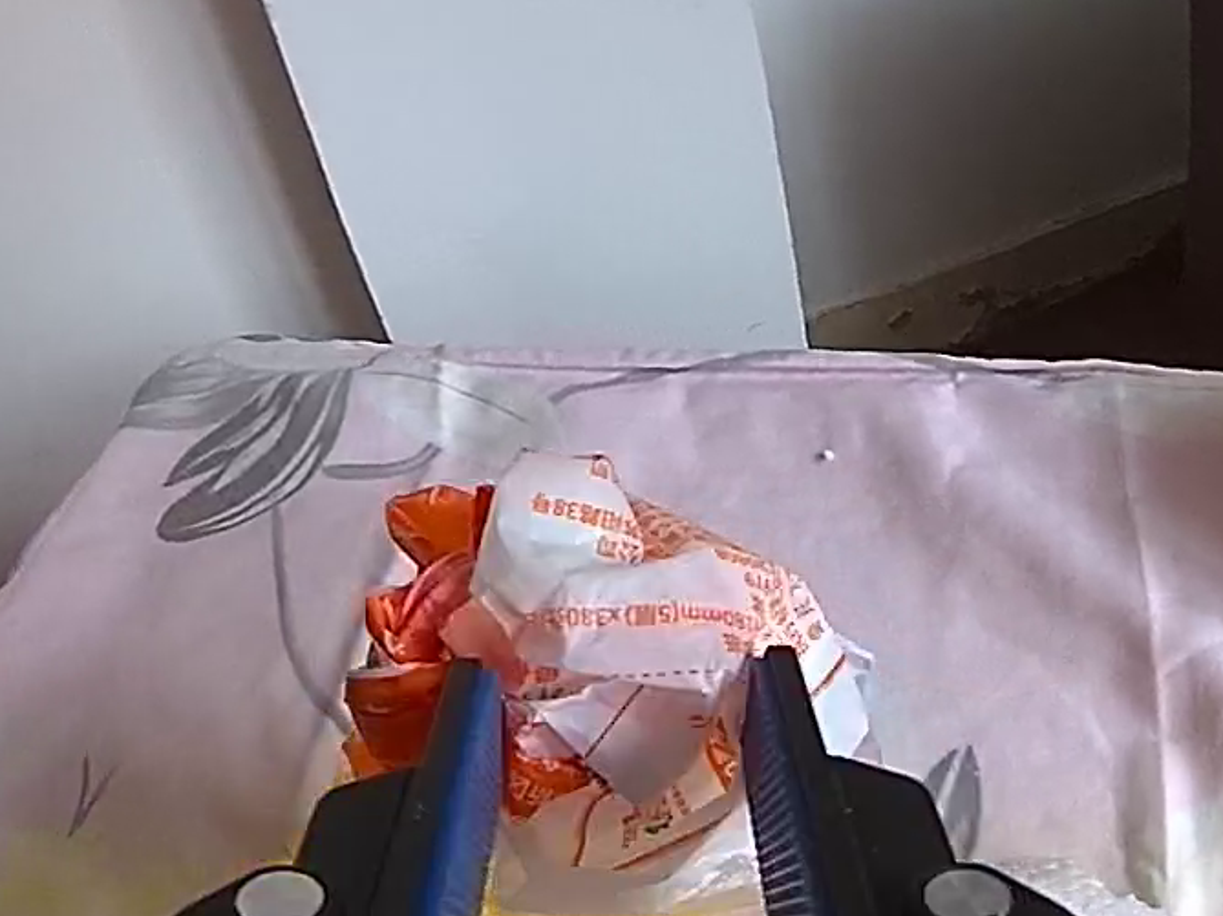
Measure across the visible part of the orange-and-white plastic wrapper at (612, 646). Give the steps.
Physical span: about 4.3 cm
Opposite edges: (512, 841), (680, 516)
Apparent span = sqrt((680 - 512)^2 + (841 - 516)^2) = 366 px
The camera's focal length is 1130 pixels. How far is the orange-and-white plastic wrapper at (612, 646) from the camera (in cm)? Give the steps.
Depth = focal length * physical span / apparent span = 1130 * 4.3 / 366 = 13.3 cm
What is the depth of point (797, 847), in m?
0.086
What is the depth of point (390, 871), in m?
0.081
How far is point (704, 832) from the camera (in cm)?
12.5
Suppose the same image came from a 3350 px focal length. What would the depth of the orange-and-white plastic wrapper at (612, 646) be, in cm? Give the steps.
Depth = focal length * physical span / apparent span = 3350 * 4.3 / 366 = 39.4 cm
